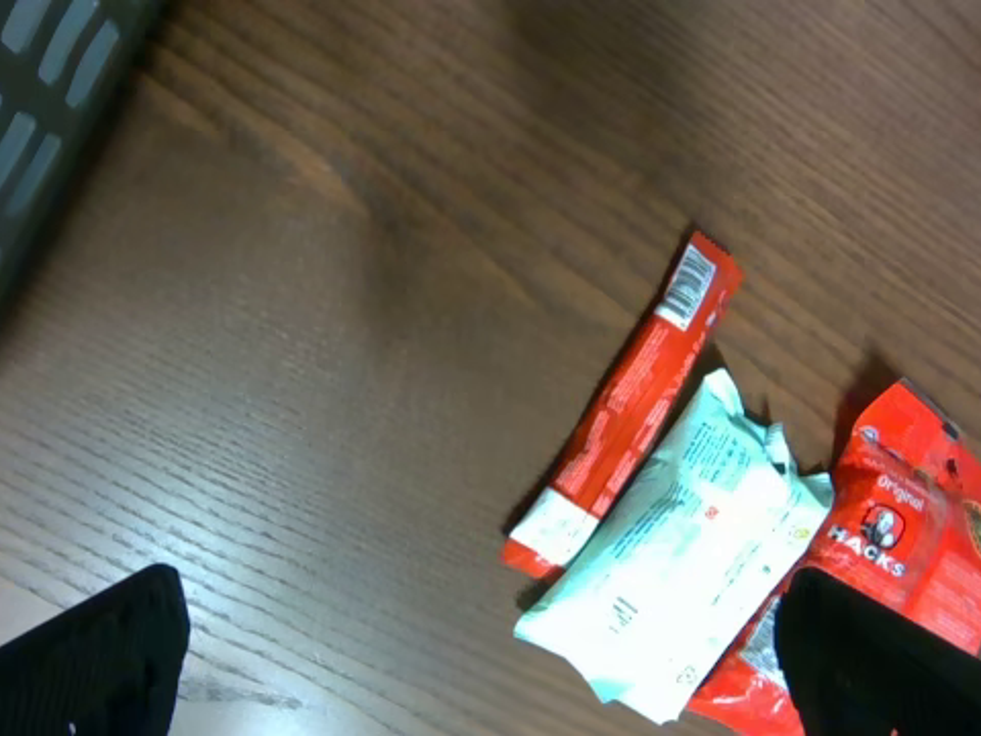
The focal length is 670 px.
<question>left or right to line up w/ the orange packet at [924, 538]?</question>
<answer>right</answer>
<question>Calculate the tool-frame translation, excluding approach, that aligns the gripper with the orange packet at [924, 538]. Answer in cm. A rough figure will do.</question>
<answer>right by 18 cm, then down by 11 cm</answer>
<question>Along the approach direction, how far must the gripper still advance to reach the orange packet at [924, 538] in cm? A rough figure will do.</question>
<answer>approximately 14 cm</answer>
